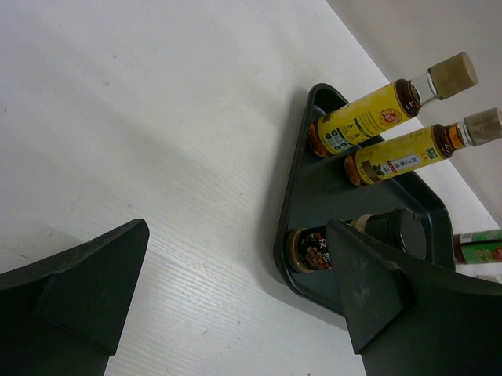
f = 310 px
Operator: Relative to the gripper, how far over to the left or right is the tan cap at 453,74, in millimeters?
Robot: 165 millimetres to the right or so.
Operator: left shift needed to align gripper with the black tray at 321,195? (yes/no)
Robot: no
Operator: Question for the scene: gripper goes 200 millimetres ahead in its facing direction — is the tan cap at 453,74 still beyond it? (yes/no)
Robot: no
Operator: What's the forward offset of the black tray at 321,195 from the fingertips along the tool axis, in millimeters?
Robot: Looks like 124 millimetres.
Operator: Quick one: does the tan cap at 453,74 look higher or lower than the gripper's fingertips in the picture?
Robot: The tan cap at 453,74 is higher in the picture.
